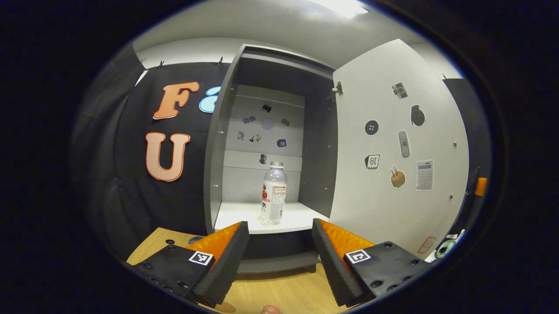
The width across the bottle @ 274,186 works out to 61 millimeters.
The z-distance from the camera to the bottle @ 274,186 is 354 millimeters.
